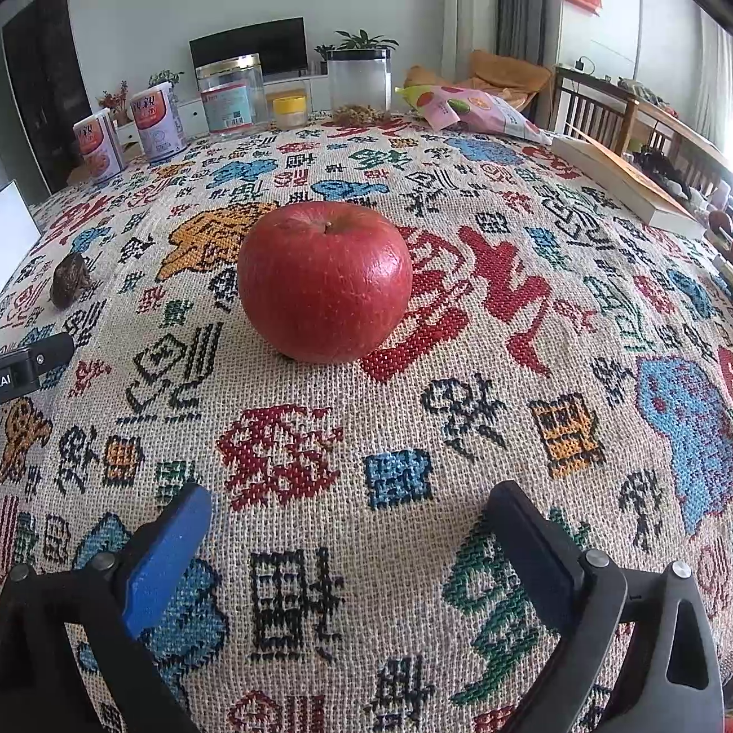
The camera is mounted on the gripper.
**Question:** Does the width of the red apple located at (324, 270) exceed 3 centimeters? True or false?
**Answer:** True.

